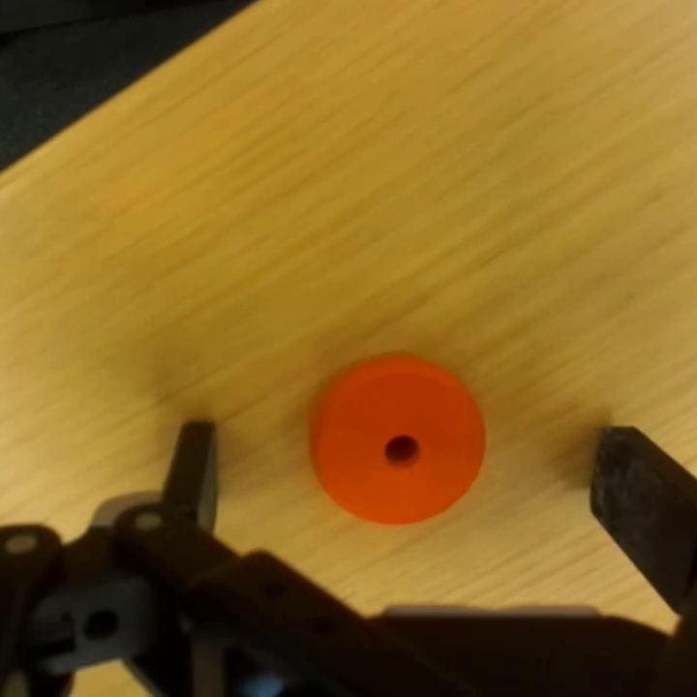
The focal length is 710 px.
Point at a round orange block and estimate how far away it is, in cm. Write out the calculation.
Location: (398, 429)
Opposite edges: (311, 439), (485, 439)
Span in the image = 485 - 311 = 174 px
Actual span ≈ 3.7 cm
Distance from the camera = focal length × actual span / span in the image = 710 × 3.7 / 174 = 15.1 cm
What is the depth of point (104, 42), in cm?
109.1
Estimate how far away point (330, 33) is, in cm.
13.2
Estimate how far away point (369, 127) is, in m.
0.138
